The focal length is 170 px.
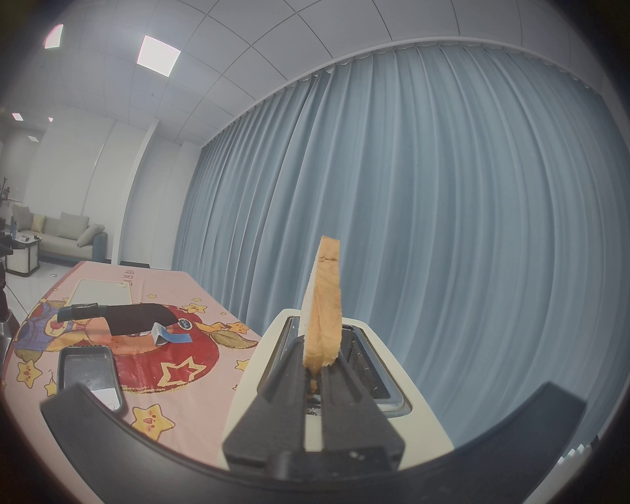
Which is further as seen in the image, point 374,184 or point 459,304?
point 374,184

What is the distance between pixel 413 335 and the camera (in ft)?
1.954

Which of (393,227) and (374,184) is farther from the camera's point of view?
(374,184)

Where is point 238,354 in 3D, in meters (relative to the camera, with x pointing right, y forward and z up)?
(-0.165, 0.315, -0.221)

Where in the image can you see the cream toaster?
[408, 433]

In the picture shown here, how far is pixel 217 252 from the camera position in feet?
5.314

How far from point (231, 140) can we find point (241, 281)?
211.7cm

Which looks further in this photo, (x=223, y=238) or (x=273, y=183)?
(x=223, y=238)

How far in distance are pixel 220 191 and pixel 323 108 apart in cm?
149.6

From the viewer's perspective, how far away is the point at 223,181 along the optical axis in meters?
1.839

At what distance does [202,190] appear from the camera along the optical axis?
2329mm

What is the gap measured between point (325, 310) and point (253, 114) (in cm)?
270.4

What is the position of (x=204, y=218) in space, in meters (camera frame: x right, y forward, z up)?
(-1.470, 2.012, 0.448)

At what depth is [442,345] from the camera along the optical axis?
0.551 m

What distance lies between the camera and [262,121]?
63.09 inches

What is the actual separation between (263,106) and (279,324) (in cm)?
252.7

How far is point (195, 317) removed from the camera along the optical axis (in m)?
0.406

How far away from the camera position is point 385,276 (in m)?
0.712
